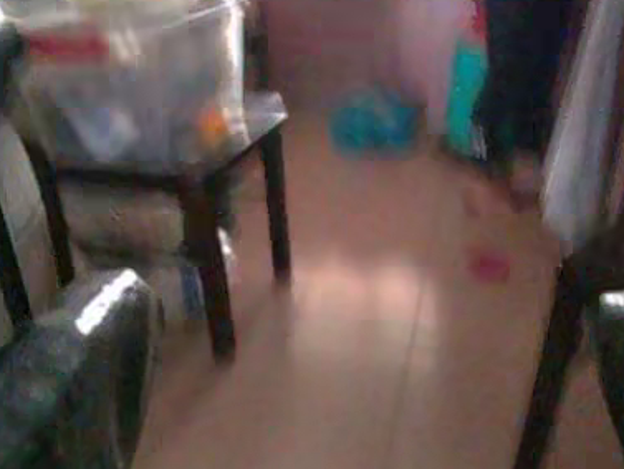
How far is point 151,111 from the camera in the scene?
1140mm

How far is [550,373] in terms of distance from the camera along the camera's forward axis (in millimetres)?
903

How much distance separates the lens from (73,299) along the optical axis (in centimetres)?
8.6

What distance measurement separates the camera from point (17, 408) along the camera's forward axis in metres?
0.06

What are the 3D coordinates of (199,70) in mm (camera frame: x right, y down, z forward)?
(-205, -296, 1251)

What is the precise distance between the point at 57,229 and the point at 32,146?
0.19m

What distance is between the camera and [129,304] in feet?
0.29

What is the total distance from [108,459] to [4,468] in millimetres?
19

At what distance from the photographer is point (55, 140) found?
4.005 ft

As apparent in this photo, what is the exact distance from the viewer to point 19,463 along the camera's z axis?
6.1 cm

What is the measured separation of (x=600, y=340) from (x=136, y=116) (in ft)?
3.70

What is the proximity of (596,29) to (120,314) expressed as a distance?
50.79 inches

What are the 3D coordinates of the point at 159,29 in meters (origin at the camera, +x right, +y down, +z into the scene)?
(-0.247, -0.330, 1.118)

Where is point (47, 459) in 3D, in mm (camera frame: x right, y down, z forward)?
(-26, 22, 64)

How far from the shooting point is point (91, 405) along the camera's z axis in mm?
74

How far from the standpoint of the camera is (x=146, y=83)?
1.11 metres
